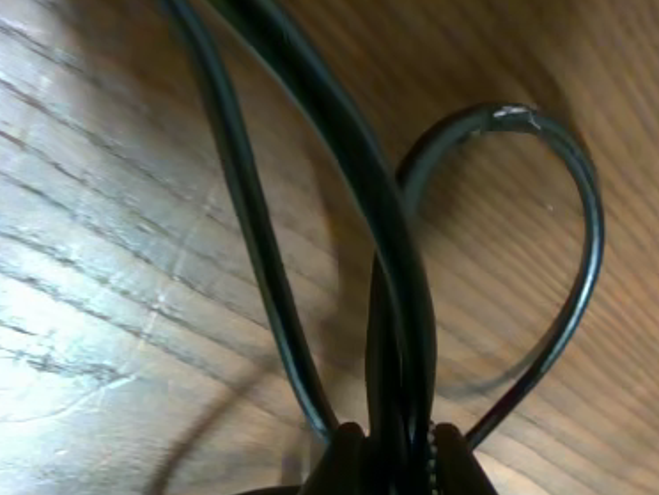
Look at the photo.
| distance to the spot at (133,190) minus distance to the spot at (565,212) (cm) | -2.6 |
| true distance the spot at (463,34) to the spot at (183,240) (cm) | 6.3 |
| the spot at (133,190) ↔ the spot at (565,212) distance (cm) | 9.2 |
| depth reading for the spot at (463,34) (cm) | 10.2 |
